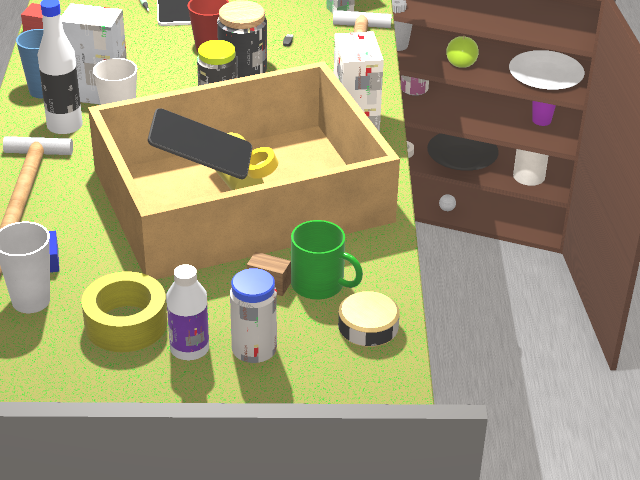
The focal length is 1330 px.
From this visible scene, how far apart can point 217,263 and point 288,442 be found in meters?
0.648

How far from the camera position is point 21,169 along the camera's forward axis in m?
2.126

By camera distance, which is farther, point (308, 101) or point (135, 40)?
point (135, 40)

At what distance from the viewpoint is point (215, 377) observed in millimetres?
1795

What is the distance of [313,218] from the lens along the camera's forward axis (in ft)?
6.558

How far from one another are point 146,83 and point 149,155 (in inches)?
9.70

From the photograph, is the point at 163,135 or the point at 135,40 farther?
the point at 135,40

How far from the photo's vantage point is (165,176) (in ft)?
7.046

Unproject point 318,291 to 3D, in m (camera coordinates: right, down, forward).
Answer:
(-0.002, 0.074, 1.914)

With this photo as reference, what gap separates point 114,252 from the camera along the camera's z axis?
199.9 centimetres

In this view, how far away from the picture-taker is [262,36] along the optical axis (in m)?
2.342

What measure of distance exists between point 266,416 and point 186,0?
1421 millimetres

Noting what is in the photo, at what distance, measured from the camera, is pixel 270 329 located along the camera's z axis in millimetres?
1786

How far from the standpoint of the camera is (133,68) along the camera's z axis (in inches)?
88.08

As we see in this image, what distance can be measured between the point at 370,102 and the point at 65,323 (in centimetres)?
64.2

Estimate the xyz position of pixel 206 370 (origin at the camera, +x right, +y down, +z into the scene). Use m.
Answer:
(-0.154, 0.177, 1.806)

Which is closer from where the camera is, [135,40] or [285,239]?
[285,239]
